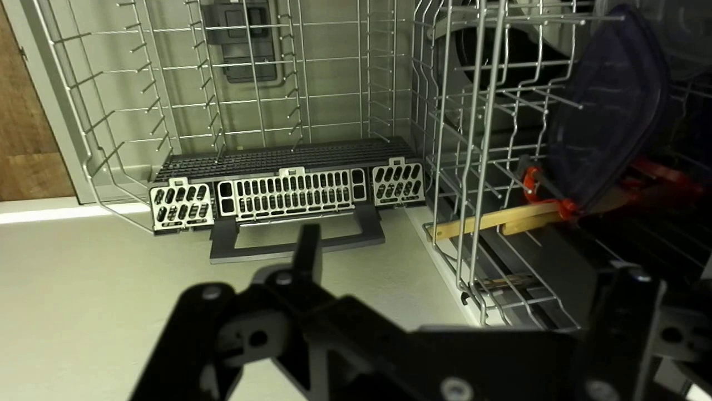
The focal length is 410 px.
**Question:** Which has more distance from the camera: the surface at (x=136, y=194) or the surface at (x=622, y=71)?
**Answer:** the surface at (x=136, y=194)

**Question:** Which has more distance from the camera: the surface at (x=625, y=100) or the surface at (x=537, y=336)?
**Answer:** the surface at (x=625, y=100)

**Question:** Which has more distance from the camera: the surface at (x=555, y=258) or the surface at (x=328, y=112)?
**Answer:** the surface at (x=328, y=112)

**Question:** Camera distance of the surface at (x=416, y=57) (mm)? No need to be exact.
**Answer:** 787 millimeters

